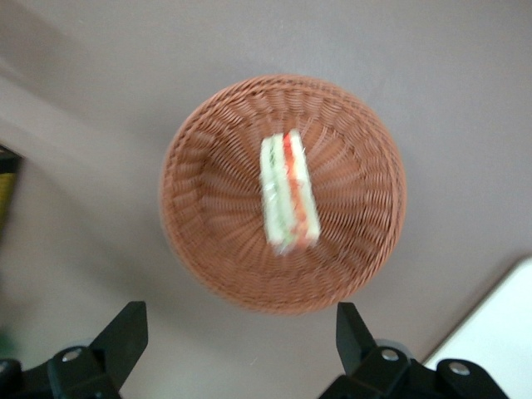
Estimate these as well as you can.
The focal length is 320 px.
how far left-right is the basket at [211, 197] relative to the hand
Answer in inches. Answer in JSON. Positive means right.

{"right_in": -2.5}

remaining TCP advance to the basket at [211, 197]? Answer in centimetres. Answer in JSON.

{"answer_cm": 27.8}

